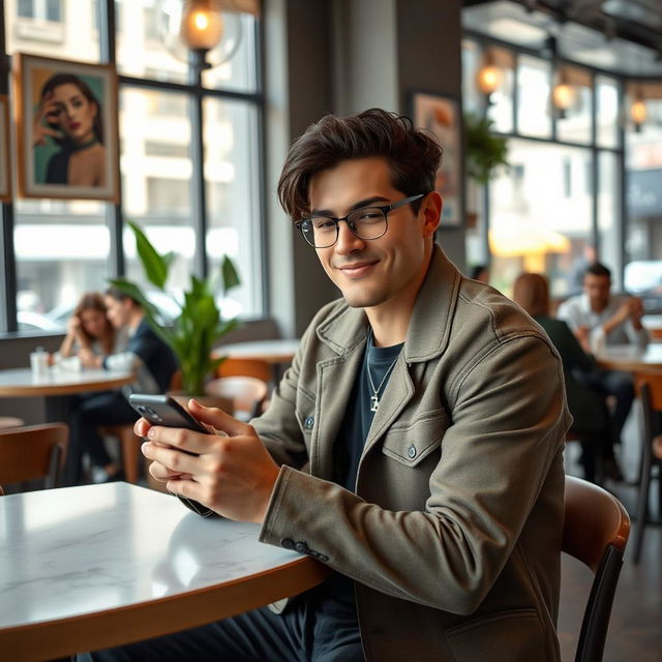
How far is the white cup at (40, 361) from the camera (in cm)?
439.1
